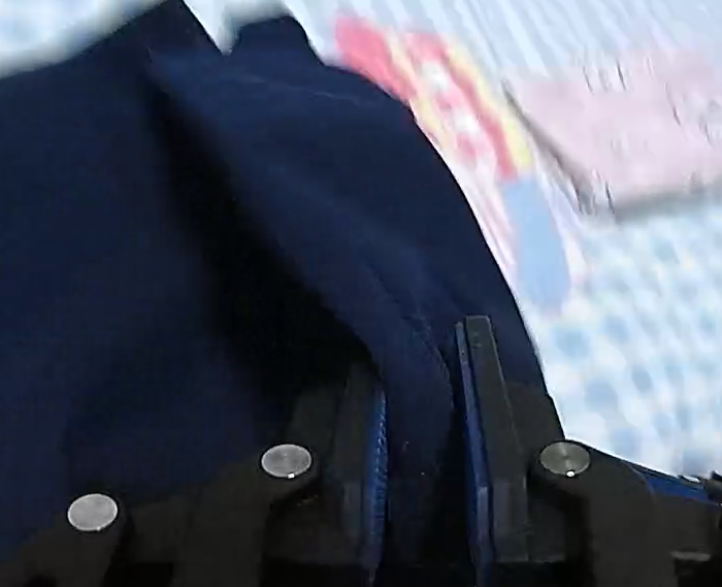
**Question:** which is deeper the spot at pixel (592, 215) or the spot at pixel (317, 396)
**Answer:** the spot at pixel (592, 215)

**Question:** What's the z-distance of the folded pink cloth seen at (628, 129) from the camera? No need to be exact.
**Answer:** 17in

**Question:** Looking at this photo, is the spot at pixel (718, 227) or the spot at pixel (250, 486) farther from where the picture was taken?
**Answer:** the spot at pixel (718, 227)

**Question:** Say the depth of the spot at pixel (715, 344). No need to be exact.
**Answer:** 15in

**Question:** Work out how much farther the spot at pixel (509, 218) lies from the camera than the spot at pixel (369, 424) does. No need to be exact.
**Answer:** 10in

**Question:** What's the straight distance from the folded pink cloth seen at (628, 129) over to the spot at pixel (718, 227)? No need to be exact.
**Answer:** 4in

